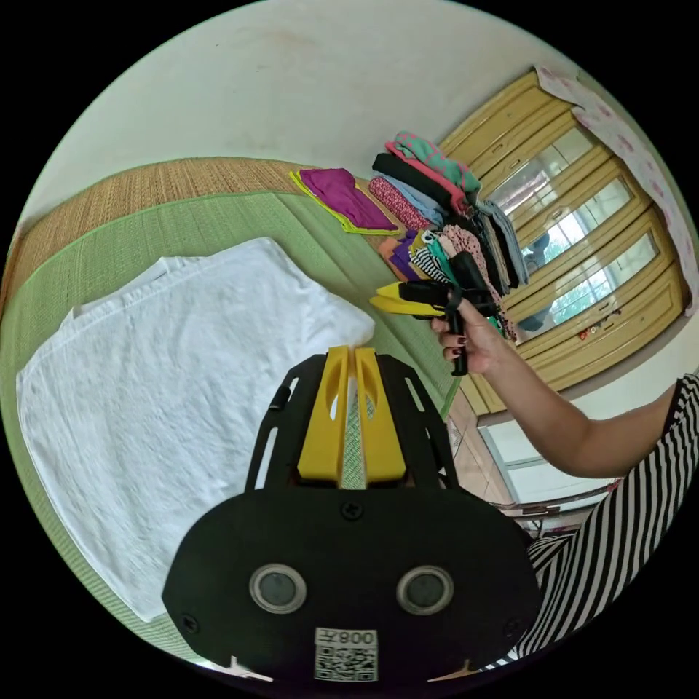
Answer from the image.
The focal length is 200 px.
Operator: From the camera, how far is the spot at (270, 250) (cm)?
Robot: ~32 cm
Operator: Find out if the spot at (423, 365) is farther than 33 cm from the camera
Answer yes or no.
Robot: yes
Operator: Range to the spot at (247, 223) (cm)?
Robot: ~35 cm
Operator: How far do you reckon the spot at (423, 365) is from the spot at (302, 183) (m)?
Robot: ~0.68 m
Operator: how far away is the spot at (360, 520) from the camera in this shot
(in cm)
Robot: ~4 cm
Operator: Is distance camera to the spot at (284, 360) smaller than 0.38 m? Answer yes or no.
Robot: yes
